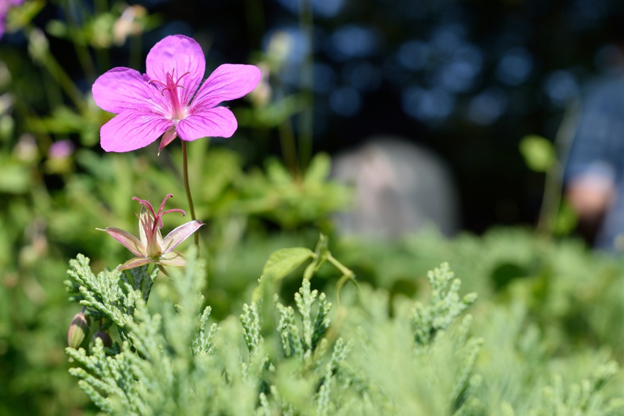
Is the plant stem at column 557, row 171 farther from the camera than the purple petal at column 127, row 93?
Yep.
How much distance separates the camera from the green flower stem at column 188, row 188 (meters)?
Roughly 0.157 meters.
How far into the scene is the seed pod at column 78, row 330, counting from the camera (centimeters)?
Roughly 16.0 centimeters.
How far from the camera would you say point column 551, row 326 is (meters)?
Roughly 0.290 meters.
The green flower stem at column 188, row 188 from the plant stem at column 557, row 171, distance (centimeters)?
Roughly 20.4 centimeters.
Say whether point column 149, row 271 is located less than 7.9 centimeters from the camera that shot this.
Nope.
